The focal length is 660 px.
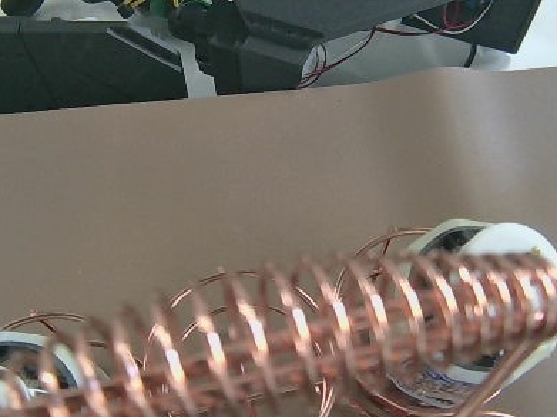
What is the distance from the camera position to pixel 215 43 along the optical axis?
0.515m

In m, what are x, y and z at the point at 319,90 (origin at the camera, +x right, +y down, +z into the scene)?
(0.030, -0.087, 0.488)

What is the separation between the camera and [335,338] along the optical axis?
90 millimetres

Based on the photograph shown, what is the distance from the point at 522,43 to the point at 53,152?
41.4 cm

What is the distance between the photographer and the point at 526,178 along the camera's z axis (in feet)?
1.510

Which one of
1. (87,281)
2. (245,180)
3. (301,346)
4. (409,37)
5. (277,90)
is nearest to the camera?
(301,346)

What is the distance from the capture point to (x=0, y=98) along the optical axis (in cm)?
52.0

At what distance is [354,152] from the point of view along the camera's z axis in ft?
1.532

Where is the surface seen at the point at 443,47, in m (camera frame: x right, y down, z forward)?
(0.157, -0.154, 0.632)

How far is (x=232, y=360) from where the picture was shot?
3.47 inches

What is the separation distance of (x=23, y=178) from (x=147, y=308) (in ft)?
0.429

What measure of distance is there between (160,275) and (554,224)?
263mm

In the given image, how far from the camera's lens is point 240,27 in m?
0.502

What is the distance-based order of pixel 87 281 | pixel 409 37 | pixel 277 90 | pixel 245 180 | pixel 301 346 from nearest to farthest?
pixel 301 346 < pixel 87 281 < pixel 245 180 < pixel 277 90 < pixel 409 37

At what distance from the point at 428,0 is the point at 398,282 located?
43.9 cm

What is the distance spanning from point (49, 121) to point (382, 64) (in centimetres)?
30.9

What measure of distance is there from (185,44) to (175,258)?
0.258 meters

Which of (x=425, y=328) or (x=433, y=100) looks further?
(x=433, y=100)

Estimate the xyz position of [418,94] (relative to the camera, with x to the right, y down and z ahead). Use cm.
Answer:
(10.2, -8.3, 48.4)

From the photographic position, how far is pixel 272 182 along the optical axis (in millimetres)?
457

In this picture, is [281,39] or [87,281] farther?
[281,39]

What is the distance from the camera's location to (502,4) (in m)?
0.565

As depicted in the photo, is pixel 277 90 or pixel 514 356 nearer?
pixel 514 356
